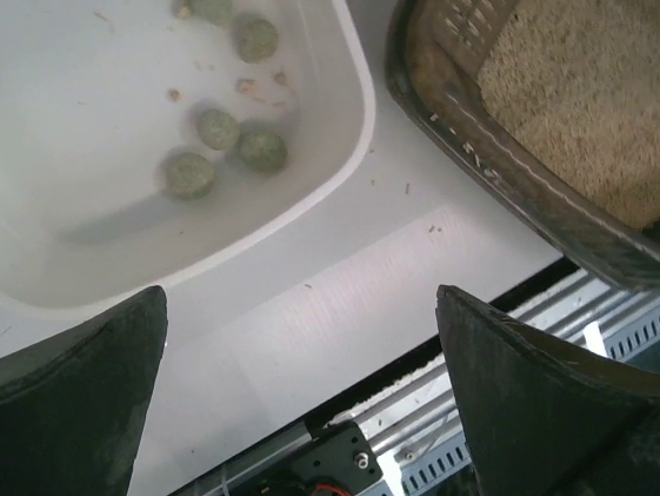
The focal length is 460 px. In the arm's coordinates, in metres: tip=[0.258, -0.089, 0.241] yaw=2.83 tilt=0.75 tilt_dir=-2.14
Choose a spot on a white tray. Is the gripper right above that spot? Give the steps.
White tray: pixel (57, 55)
Spot straight below the gripper: (250, 234)
Offset right in the image ≈ -0.123 m
Offset up in the image ≈ 0.120 m
Image right, in the arm's axes = (cos(yaw), sin(yaw)) = (cos(2.83), sin(2.83)) = (-0.952, 0.307)
Image up, in the arm's axes = (-sin(yaw), cos(yaw)) = (-0.307, -0.952)
Move = offset right × image right + offset up × image up = -0.123 × (-0.952, 0.307) + 0.120 × (-0.307, -0.952) = (0.080, -0.152) m
Target = tip + move = (0.258, -0.089) + (0.080, -0.152) = (0.338, -0.241) m
Length of the move = √(0.080² + (-0.152)²) = 0.172 m
Lined up (within 0.02 m)? 0.172 ≥ 0.02, so no
